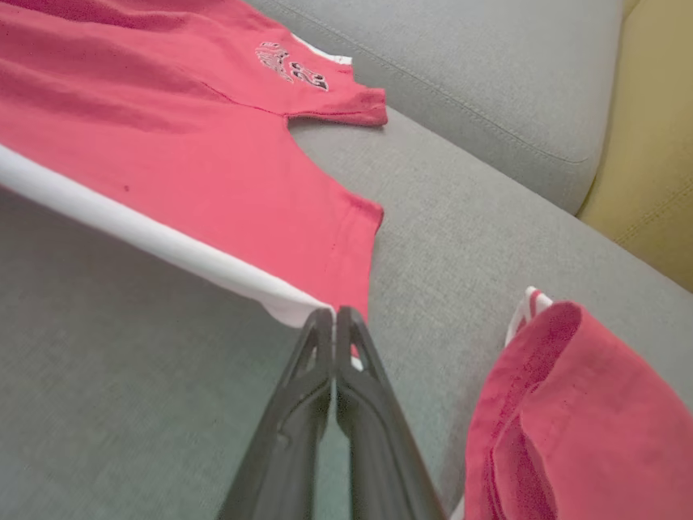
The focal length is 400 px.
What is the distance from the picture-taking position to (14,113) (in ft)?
0.635

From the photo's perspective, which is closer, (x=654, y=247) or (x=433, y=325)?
(x=433, y=325)

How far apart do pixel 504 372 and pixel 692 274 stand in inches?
14.73

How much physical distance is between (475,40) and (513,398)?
50.1 cm

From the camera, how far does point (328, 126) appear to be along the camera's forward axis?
299mm

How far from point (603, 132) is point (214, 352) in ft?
1.970

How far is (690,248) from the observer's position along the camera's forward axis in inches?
15.89

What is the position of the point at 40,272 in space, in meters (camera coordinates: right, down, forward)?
(-0.137, 0.005, 0.171)

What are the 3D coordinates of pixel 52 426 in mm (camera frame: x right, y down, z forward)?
(-111, 63, 140)

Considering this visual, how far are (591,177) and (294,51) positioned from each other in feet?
1.300

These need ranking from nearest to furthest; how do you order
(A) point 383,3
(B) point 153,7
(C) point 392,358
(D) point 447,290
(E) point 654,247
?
(C) point 392,358 → (D) point 447,290 → (B) point 153,7 → (E) point 654,247 → (A) point 383,3

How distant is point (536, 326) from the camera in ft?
0.564

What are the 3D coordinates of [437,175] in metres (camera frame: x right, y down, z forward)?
(0.068, -0.063, 0.308)

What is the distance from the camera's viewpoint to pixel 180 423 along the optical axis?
0.498 feet

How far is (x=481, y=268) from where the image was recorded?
0.252 m

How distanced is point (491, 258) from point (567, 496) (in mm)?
154

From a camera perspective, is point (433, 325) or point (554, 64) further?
point (554, 64)

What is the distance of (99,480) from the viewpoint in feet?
0.444

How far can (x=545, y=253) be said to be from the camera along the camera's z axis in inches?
11.35

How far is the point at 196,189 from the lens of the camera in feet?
0.665

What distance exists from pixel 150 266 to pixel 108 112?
9.5 cm

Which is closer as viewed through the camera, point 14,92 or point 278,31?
point 14,92

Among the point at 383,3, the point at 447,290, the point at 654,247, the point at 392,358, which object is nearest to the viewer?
the point at 392,358
